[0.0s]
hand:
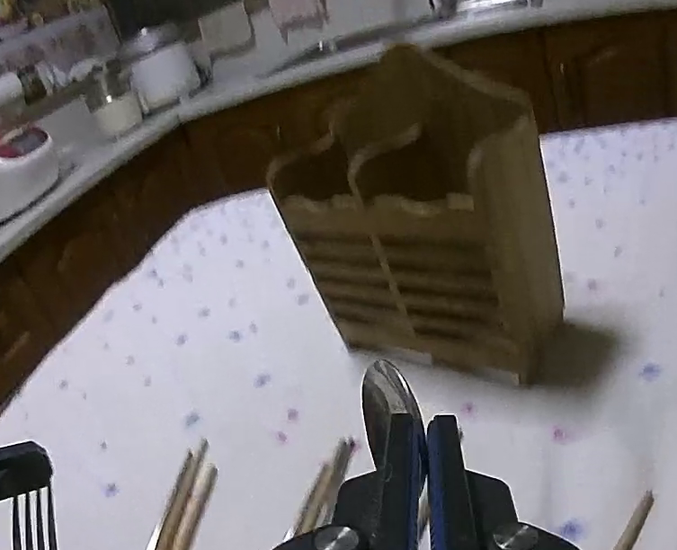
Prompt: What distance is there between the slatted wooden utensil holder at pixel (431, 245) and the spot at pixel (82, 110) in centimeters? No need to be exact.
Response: 195 centimetres

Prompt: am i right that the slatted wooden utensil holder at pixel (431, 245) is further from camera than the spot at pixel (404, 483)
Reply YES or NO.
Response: YES

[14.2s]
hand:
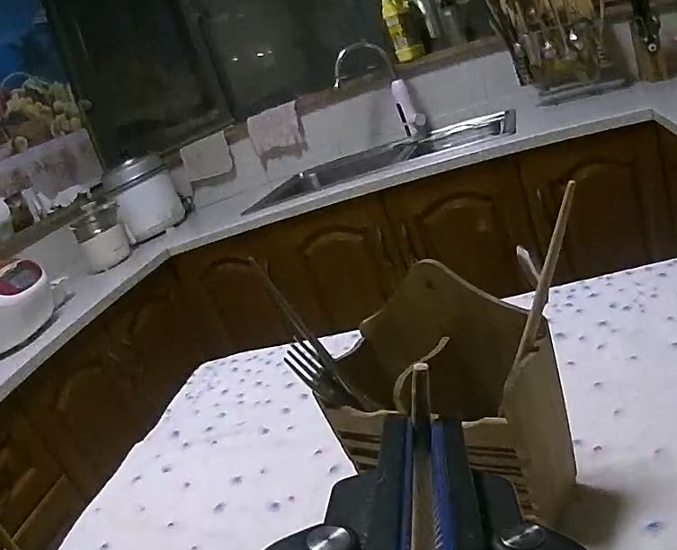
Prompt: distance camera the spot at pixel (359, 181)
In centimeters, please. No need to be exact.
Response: 140 centimetres

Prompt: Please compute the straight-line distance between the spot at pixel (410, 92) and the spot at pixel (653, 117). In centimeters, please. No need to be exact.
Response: 82 centimetres

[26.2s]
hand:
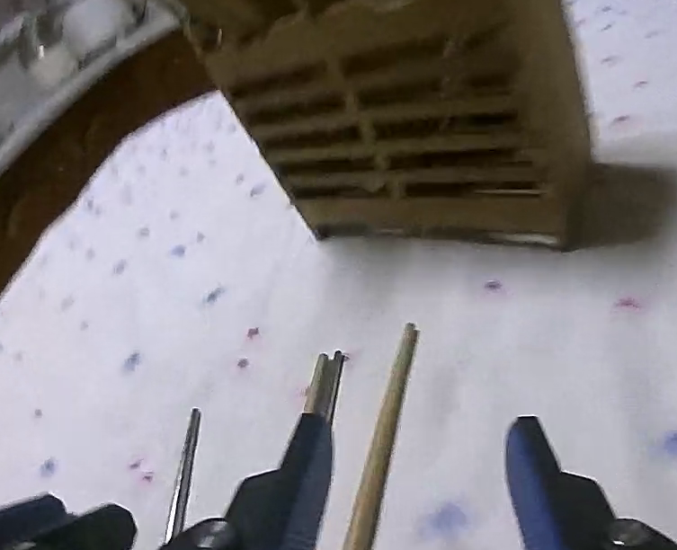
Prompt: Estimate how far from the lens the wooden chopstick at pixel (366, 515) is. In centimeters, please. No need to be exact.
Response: 17 centimetres

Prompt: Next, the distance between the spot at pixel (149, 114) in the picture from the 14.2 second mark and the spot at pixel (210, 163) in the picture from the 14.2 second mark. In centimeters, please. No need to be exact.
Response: 49 centimetres

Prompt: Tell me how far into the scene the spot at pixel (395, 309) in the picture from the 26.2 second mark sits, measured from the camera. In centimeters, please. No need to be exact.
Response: 23 centimetres

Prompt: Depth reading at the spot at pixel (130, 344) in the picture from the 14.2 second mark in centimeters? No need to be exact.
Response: 145 centimetres

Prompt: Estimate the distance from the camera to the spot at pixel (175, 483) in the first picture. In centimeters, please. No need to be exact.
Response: 33 centimetres

